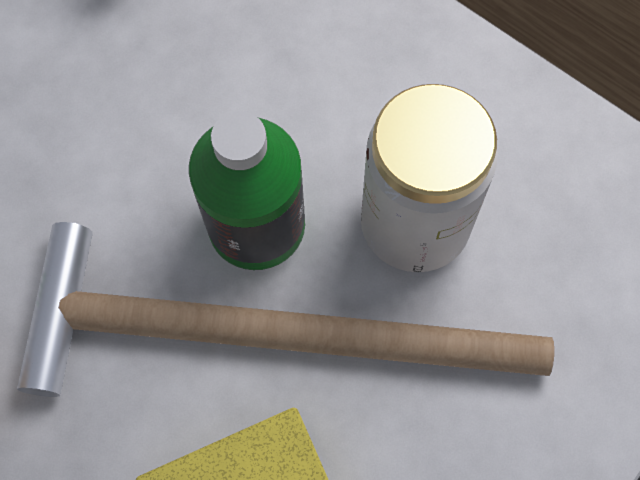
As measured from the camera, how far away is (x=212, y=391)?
60.5 centimetres

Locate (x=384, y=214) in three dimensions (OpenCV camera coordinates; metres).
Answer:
(0.038, -0.015, 0.558)

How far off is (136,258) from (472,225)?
0.739 ft

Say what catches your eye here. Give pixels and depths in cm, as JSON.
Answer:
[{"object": "jar", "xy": [426, 176], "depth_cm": 51.3}, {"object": "bottle", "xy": [249, 190], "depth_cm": 53.6}]

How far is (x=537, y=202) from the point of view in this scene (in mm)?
648

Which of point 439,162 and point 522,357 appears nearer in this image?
point 439,162

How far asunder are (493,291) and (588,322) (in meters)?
0.064

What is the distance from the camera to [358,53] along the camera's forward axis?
0.690 m

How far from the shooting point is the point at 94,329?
1.982 feet

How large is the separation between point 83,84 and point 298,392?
0.900ft

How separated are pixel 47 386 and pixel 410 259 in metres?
0.240

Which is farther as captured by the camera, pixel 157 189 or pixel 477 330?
pixel 157 189

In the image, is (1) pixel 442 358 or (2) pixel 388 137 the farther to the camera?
(1) pixel 442 358

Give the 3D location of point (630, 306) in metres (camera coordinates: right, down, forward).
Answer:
(0.204, 0.044, 0.622)

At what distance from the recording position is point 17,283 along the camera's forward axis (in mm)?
632

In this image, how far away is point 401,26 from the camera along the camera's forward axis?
69.8 centimetres

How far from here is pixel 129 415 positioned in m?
0.601

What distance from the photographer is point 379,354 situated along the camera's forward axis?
1.945ft
